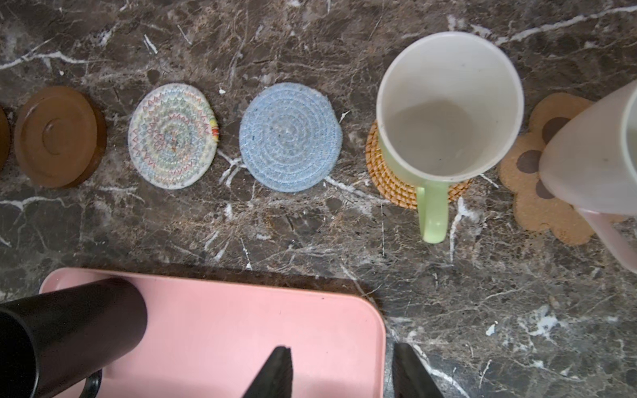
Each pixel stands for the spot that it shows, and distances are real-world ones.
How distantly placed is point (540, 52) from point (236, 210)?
333 millimetres

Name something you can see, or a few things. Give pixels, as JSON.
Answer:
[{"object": "round tan rattan coaster", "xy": [386, 181]}, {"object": "light green handled ceramic mug", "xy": [450, 107]}]

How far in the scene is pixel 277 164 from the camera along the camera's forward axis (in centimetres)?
28.4

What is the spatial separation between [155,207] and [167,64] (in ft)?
0.49

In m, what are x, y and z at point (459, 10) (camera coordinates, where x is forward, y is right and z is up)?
(0.260, 0.139, 0.173)

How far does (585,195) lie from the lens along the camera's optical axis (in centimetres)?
17.3

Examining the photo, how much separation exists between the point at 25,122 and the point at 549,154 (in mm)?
545

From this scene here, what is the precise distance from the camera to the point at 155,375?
12.09 inches

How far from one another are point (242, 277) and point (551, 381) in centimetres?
30.7

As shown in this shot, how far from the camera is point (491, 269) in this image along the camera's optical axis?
241 mm

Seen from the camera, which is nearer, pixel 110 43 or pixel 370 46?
pixel 370 46

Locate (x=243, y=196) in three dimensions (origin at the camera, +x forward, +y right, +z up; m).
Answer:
(0.297, -0.078, 0.002)

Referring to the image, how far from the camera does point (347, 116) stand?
10.94 inches

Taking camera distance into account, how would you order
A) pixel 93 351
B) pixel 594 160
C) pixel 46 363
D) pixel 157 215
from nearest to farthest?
pixel 594 160
pixel 46 363
pixel 93 351
pixel 157 215

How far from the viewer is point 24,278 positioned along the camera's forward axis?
1.150 feet

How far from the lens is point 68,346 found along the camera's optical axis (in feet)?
0.78

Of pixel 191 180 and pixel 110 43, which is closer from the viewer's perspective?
pixel 191 180

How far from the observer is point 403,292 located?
25.7cm
